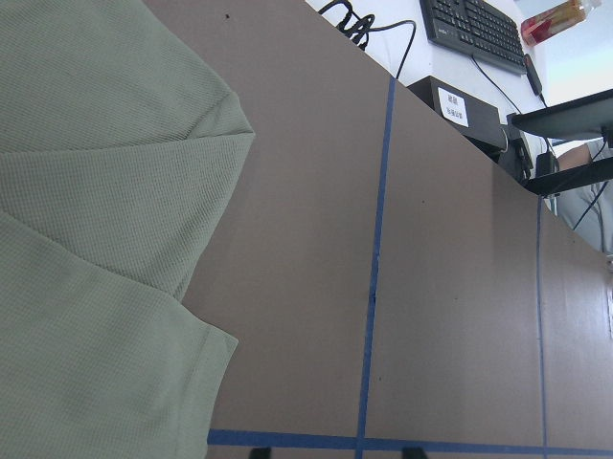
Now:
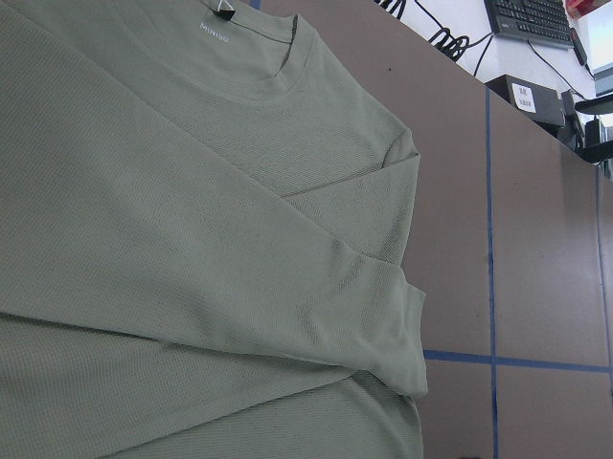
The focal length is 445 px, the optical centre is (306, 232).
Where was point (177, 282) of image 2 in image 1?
out of view
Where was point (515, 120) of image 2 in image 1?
[431, 124]
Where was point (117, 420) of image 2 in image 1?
out of view
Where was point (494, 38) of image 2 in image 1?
[429, 44]
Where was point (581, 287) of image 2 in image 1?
[510, 342]
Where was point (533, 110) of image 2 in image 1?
[466, 124]
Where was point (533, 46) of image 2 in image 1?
[478, 63]
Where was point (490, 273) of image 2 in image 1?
[368, 316]
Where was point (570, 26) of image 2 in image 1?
[524, 51]
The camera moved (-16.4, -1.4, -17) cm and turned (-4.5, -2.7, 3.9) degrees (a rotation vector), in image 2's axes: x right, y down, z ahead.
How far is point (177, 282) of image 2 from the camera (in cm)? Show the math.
Same point in image 1: out of view, so can't triangulate
Depth by eye: about 32.0 cm
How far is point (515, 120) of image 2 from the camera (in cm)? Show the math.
Same point in image 1: (431, 124)
Lens distortion: small
Corrected for the turn = (431, 124) rotated by (4.5, 2.7, -3.9) degrees = (448, 75)
Disparity in x = 448 - 515 = -67 px
Pixels from centre = 448 - 306 = 142 px
Depth = (focal length * move right - pixels from centre * move ahead) / disparity = (445 * (-16.4) - 142 * (-17)) / (-67) = (-7298 - (-2414)) / (-67) = -4884 / (-67) = 72.9 cm
